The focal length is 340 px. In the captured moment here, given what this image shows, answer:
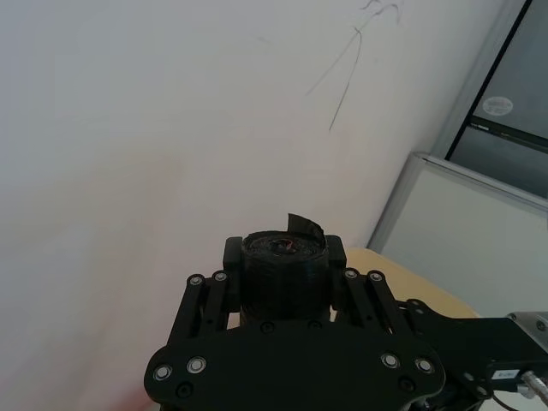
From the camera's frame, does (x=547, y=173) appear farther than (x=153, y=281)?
Yes

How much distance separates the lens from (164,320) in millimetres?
321

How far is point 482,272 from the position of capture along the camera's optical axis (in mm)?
911

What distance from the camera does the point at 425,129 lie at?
2.924 feet

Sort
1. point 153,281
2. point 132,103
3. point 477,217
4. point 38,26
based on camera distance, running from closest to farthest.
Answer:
point 38,26 < point 132,103 < point 153,281 < point 477,217

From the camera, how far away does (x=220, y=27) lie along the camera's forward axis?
0.211m

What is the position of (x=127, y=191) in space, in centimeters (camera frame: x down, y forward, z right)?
(-1.0, 21.4, -9.3)

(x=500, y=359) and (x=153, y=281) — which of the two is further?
(x=153, y=281)

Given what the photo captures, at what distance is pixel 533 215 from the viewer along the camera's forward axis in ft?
2.645

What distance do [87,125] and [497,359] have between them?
11.32 inches

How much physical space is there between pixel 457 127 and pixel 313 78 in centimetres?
93.1

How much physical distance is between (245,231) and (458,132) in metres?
0.997

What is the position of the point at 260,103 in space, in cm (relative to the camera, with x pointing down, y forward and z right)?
(-8.6, 28.0, -1.0)

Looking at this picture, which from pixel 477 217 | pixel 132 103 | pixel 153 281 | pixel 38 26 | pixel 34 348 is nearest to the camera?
pixel 38 26

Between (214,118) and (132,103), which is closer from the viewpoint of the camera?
(132,103)

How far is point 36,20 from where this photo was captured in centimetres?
13.7

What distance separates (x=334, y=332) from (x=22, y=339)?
0.649 ft

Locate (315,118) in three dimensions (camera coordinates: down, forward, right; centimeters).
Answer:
(-9.7, 37.2, 4.7)

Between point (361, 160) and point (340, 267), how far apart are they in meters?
0.454

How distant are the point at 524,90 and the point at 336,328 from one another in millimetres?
1187

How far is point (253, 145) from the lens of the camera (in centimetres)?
30.0

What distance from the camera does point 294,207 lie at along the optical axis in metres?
0.443

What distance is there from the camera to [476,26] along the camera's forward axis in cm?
78.8
